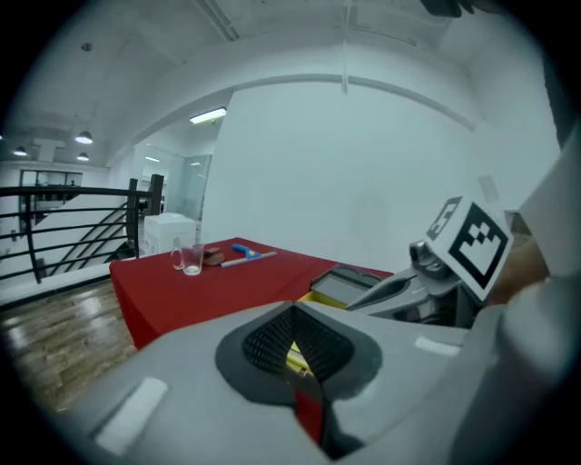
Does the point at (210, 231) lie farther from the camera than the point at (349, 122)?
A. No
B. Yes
B.
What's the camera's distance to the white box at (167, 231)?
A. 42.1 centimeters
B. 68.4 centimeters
B.
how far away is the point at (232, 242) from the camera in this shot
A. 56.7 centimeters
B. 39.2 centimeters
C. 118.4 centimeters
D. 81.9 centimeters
D.
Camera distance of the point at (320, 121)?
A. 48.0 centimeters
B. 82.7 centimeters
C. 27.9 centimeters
B.
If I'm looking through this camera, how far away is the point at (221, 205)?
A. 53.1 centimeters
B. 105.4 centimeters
B.
